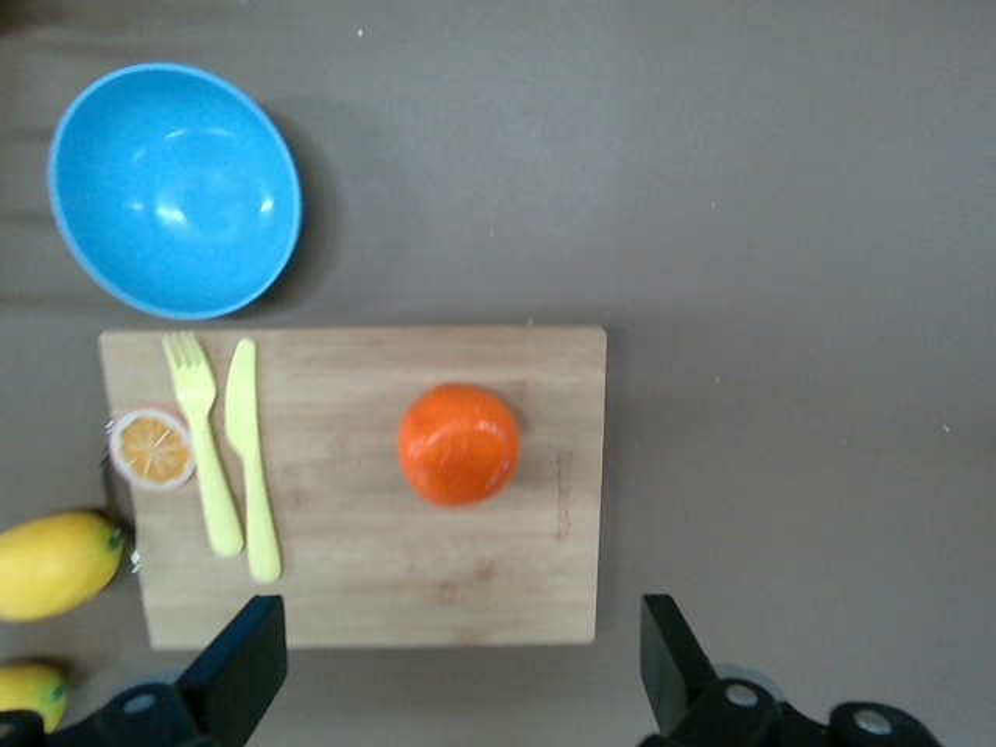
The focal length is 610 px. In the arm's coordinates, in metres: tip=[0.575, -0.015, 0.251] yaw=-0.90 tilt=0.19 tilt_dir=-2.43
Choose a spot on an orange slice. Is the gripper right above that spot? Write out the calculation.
Orange slice: at (153, 448)
Where the gripper would land: (483, 374)
Error right in the picture ≈ -0.223 m
Error up in the picture ≈ -0.045 m
Picture right, in the arm's axes = (cos(yaw), sin(yaw)) = (cos(-0.90), sin(-0.90)) = (0.622, -0.783)
Picture up, in the arm's axes = (-sin(yaw), cos(yaw)) = (0.783, 0.622)
Move = error right * picture right + error up * picture up = -0.223 * (0.622, -0.783) + (-0.045) * (0.783, 0.622) = (-0.174, 0.147) m
New position = tip + move = (0.575, -0.015) + (-0.174, 0.147) = (0.401, 0.132) m
Distance to move = sqrt((-0.174)^2 + 0.147^2) = 0.228 m
Lined up (within 0.02 m)? 0.228 >= 0.02, so no
